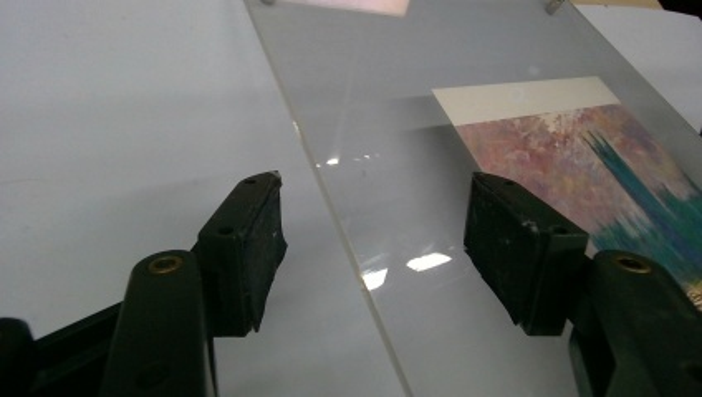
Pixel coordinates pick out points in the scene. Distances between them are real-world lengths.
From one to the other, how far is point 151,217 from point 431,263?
0.11 metres

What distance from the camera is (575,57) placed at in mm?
266

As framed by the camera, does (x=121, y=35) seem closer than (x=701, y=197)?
Yes

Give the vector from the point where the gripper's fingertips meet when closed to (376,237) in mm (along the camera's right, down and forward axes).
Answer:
(1, 15, 45)

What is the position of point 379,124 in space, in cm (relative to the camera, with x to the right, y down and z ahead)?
(1.4, -3.7, 17.9)

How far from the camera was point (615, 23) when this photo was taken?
0.30 m

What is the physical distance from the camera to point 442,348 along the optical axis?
149 millimetres

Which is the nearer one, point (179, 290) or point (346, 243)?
point (179, 290)

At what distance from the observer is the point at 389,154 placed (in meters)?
0.17

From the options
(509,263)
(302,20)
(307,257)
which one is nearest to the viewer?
(509,263)

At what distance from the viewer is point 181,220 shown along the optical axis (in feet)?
0.43

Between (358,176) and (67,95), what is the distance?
116 mm

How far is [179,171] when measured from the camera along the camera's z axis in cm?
13.6

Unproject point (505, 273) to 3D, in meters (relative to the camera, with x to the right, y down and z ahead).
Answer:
(0.037, 0.018, 0.086)

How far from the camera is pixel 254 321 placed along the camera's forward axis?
3.12 inches

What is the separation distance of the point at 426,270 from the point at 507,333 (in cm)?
4.8

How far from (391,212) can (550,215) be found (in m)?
0.09

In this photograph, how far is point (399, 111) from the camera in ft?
0.61

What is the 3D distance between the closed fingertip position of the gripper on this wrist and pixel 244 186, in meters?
0.04

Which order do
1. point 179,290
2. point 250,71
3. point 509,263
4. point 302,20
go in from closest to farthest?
point 179,290 → point 509,263 → point 250,71 → point 302,20

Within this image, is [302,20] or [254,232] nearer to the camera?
[254,232]

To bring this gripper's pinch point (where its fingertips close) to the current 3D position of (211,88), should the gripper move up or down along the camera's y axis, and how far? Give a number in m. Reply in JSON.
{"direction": "up", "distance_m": 0.049}

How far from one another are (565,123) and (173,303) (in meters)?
0.19

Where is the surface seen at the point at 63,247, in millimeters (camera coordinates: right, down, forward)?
(-92, 16, 114)

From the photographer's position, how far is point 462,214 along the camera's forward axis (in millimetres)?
178

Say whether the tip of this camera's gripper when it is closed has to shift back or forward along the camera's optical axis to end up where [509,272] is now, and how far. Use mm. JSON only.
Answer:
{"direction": "back", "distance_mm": 27}

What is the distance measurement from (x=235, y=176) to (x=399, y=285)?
0.266 ft
